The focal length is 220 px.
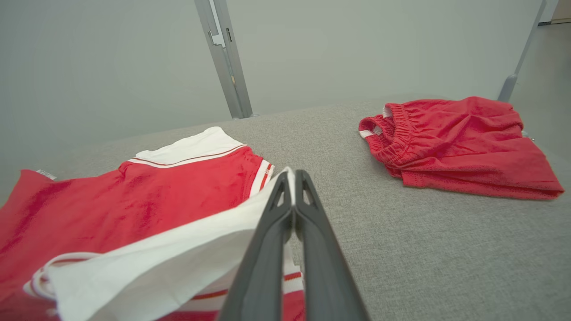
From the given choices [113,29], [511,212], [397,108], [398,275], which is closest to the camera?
[398,275]

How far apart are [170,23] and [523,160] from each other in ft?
2.490

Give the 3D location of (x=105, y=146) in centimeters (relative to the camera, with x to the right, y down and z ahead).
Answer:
(-35.4, -2.8, 42.5)

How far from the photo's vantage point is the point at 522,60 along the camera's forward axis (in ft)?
2.289

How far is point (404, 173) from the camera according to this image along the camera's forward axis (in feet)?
0.755

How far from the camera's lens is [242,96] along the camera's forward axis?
725mm

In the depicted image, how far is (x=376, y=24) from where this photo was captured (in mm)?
627

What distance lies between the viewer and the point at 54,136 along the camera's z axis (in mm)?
727

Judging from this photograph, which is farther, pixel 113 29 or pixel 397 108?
pixel 113 29

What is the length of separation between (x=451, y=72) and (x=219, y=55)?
2.451 ft

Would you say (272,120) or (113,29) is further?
(113,29)

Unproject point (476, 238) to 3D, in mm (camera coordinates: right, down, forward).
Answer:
(160, 66, 180)

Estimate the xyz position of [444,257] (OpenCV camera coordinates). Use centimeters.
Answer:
(12.7, 7.7, 17.2)

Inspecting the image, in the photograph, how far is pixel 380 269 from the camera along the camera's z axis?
17.1 cm

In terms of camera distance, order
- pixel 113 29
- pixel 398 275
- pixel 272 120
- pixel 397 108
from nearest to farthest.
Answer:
pixel 398 275 → pixel 397 108 → pixel 272 120 → pixel 113 29

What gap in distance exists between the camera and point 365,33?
63.7 cm

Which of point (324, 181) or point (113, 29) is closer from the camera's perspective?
point (324, 181)

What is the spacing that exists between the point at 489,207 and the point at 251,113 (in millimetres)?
671

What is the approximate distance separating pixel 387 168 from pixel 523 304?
14.9 centimetres

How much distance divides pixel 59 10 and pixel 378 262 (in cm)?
90.1

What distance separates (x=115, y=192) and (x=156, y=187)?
0.056 m

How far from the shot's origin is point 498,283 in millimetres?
153

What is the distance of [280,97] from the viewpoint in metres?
0.734
